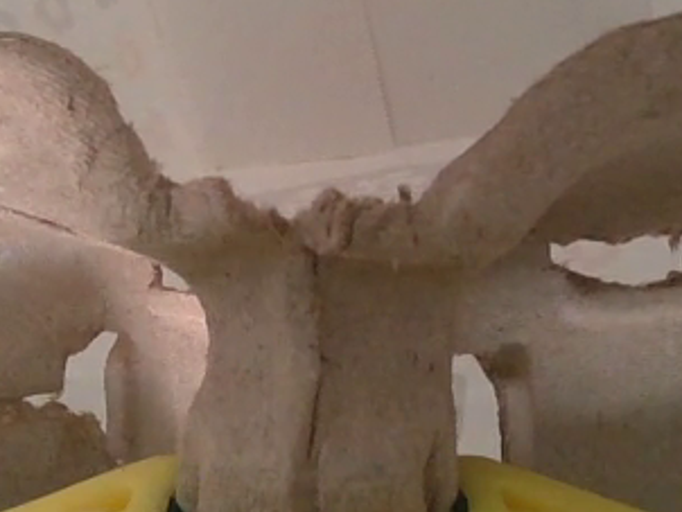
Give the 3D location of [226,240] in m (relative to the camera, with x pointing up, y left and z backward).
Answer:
(0.001, 0.010, -0.075)

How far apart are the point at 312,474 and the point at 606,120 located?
3.8cm

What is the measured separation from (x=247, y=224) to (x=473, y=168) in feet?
0.064

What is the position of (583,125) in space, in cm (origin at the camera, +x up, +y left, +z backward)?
(1.1, -2.0, -7.3)

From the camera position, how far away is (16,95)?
0.079 m

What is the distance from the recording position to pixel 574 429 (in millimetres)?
112

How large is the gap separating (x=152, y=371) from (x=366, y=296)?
0.178 ft

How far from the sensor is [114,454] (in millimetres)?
127

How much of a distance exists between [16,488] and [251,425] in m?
0.060

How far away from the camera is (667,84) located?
72mm

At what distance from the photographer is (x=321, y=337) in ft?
0.256

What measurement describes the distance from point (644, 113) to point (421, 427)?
0.033 m

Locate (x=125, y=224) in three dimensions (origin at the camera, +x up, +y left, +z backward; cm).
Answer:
(0.3, 1.8, -7.5)

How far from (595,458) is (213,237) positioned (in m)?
0.063

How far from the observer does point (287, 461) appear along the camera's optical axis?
76 mm

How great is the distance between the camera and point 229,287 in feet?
0.257

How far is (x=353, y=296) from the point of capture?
7.8 cm

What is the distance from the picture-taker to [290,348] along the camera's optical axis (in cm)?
7.6
